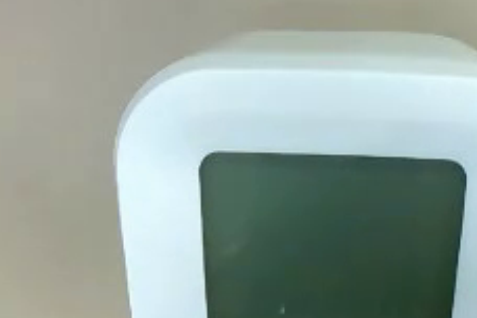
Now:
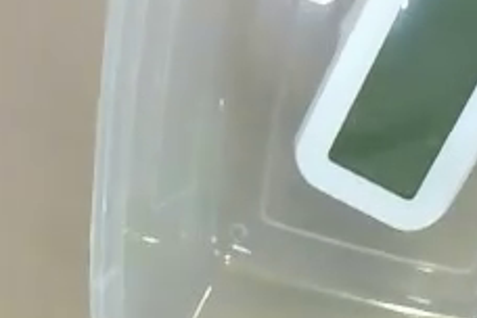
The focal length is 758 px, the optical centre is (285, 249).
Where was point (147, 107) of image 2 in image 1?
out of view
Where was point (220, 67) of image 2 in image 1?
out of view
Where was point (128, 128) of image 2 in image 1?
out of view
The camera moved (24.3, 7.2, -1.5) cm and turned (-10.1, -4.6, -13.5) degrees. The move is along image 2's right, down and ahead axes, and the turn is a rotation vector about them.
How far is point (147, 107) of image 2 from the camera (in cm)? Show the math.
Match in image 1: out of view, so can't triangulate
Depth ≈ 28.7 cm
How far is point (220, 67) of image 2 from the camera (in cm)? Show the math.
Match in image 1: out of view, so can't triangulate
Depth ≈ 35.2 cm
